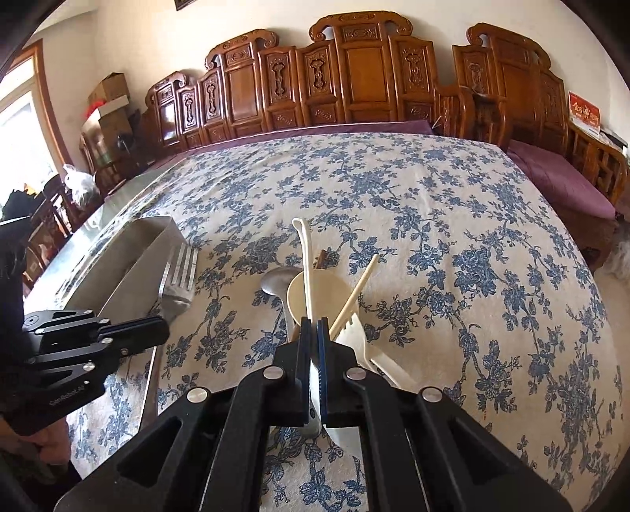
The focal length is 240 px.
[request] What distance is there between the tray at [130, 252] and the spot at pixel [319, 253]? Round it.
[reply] ~30 centimeters
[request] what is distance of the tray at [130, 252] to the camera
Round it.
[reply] ~30 centimeters
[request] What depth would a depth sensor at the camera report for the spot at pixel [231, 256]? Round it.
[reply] ~28 centimeters
